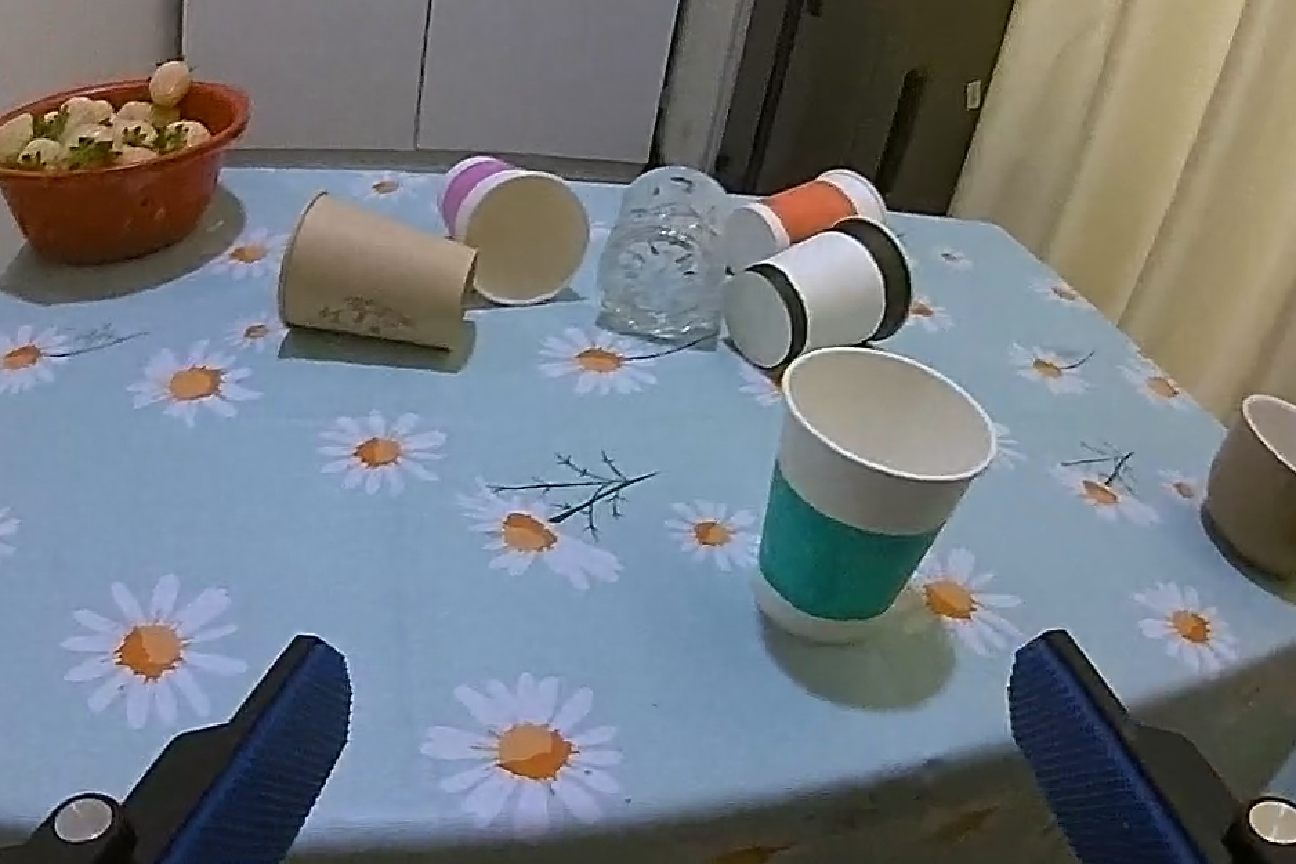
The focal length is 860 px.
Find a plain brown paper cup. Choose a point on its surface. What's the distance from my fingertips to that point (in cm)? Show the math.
Where the fingertips would meet: pixel (683, 631), depth ≈ 13.1 cm
Plain brown paper cup: pixel (362, 274), depth ≈ 37.5 cm
Ahead = object depth − fingertip depth = 37.5 − 13.1 = 24.4 cm
Right of the fingertips ≈ -15.0 cm
Down from the fingertips ≈ -9.7 cm
Straight-line distance = √(ahead² + right² + down²) = √(24.4² + (-15.0)² + (-9.7)²) = 30.2 cm
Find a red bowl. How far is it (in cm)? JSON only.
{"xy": [125, 210], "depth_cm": 39.2}
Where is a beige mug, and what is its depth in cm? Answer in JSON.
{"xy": [1284, 498], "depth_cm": 36.4}
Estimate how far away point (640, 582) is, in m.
0.316
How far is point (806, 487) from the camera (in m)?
0.271
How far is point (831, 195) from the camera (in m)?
0.539
